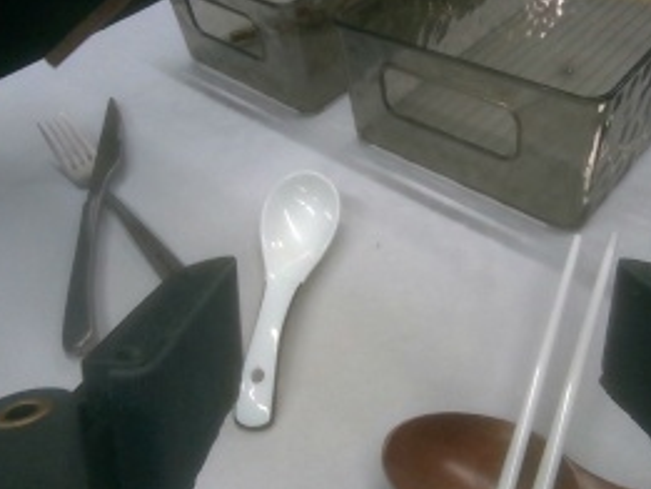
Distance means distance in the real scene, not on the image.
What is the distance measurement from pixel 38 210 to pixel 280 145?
155mm

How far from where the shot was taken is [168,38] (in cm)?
48.6

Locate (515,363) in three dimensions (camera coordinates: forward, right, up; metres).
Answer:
(0.218, 0.079, -0.049)

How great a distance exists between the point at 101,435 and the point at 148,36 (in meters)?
0.493

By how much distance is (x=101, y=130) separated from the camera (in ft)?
1.323

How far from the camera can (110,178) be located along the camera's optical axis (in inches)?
14.24

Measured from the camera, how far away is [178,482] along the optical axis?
7.3 centimetres

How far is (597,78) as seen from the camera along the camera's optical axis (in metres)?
0.334

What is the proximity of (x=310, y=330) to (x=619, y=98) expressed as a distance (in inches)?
6.52

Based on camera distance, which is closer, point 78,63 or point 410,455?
point 410,455

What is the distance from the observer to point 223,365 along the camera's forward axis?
8.8 cm

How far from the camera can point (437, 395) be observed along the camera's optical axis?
0.709 feet

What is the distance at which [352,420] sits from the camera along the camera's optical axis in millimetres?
217

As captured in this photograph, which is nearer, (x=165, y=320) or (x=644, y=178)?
(x=165, y=320)

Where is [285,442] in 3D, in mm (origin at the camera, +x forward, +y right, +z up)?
(216, -15, -79)

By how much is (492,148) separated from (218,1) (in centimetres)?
20.9

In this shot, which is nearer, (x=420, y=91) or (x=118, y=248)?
(x=420, y=91)

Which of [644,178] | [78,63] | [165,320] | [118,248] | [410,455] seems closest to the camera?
[165,320]

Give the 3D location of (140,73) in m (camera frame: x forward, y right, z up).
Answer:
(0.451, -0.147, 0.137)

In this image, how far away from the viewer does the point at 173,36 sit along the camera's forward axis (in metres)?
0.487

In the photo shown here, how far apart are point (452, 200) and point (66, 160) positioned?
10.03 inches

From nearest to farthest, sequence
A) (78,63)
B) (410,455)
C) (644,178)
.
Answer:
(410,455)
(644,178)
(78,63)

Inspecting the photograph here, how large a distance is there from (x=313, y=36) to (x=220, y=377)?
0.946 feet
